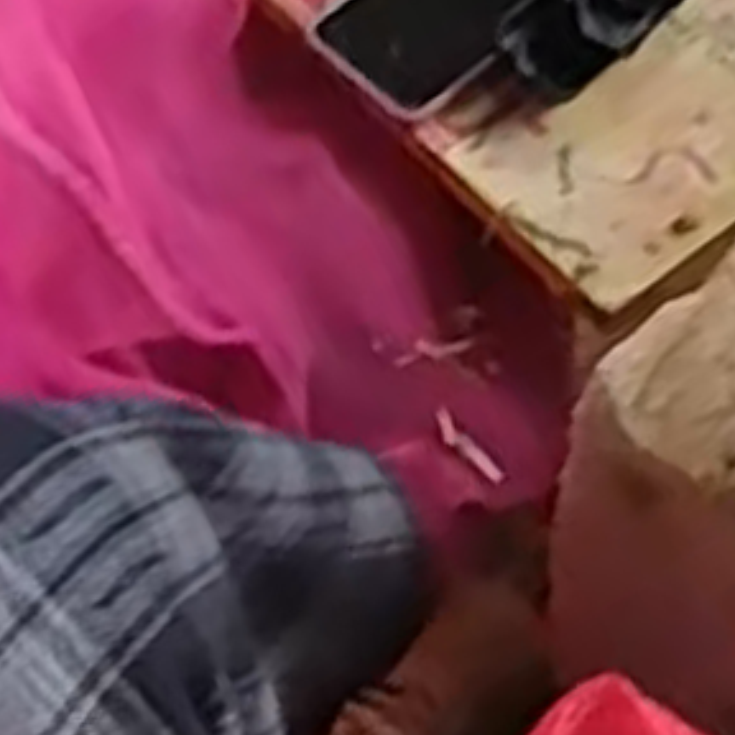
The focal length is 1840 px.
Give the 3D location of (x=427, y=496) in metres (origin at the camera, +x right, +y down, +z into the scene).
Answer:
(0.028, 0.058, 0.850)

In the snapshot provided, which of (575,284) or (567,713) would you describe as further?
(575,284)

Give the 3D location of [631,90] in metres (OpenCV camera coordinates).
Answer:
(0.129, -0.135, 0.886)

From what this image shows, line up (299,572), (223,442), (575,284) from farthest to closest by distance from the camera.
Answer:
1. (575,284)
2. (299,572)
3. (223,442)

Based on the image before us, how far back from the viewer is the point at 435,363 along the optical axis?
0.84m

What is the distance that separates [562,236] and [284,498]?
30.7cm

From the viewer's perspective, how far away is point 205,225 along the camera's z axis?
88.3 centimetres

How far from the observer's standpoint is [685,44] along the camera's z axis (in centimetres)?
90.5

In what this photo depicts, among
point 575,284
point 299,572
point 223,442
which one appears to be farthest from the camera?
point 575,284

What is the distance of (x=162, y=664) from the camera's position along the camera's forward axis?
0.43m

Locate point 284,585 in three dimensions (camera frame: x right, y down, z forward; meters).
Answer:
(-0.026, 0.070, 0.612)

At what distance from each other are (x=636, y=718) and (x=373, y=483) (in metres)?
0.14

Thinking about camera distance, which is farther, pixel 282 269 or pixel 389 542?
pixel 282 269

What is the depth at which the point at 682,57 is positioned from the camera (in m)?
0.90

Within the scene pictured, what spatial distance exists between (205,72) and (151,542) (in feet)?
1.58

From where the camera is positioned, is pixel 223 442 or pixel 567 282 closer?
pixel 223 442

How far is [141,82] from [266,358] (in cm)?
14.5

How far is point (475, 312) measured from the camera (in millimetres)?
858

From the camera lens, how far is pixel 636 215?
2.784 ft

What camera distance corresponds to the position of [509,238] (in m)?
0.85

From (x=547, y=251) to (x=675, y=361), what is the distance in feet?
0.61

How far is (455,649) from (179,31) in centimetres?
32.5

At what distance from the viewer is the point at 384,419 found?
2.760 feet
